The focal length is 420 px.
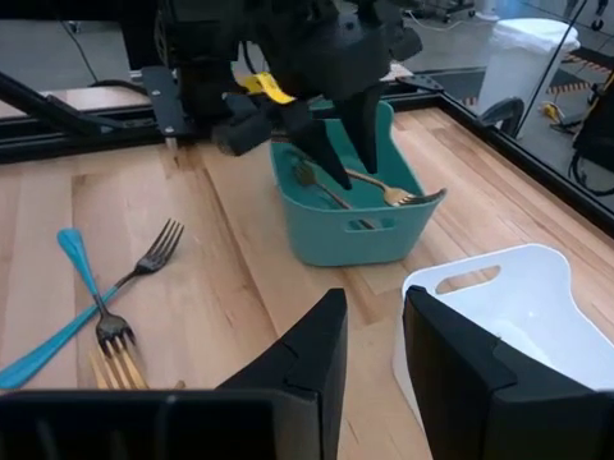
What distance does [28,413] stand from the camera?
0.037 metres

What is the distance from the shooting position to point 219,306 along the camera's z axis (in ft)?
1.133

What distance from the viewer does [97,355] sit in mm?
307

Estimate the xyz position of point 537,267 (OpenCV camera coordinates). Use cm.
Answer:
(17.5, 2.9, 30.1)

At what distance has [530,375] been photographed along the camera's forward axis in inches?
2.40

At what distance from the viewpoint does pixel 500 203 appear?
1.558ft

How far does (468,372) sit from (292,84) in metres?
0.268

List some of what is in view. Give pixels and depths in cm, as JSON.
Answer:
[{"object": "white bin", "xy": [511, 318], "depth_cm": 33.7}, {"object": "teal bin", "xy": [349, 219], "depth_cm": 33.2}, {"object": "blue utensil crossed", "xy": [59, 340], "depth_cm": 31.4}]

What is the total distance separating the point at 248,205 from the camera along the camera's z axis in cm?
44.5

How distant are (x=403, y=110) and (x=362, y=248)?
0.360 m

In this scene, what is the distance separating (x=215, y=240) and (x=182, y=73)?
22.8 cm

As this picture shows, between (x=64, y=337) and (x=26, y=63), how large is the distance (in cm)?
280.1

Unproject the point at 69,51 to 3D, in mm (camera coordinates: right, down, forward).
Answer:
(-1463, -1106, 2680)

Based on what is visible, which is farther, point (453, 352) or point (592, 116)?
point (592, 116)

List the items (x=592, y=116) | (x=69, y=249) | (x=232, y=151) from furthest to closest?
(x=592, y=116), (x=69, y=249), (x=232, y=151)

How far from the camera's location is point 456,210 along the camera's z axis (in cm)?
46.1

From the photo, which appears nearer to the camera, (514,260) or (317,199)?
(514,260)

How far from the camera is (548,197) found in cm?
49.0
